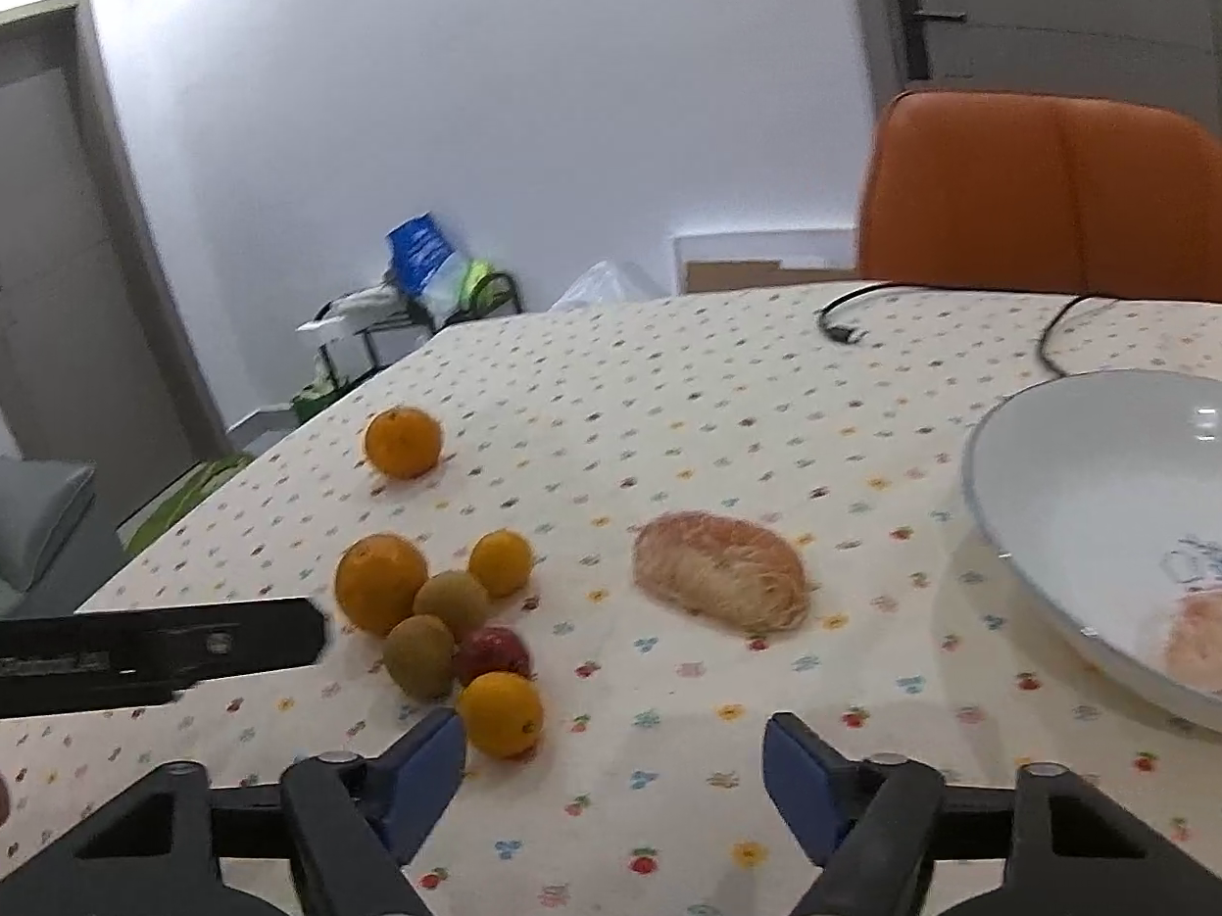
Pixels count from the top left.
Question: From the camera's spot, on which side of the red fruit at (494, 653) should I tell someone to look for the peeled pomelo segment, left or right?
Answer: right

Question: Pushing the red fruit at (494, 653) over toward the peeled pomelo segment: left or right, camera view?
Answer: right

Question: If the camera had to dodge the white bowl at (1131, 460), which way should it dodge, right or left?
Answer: left

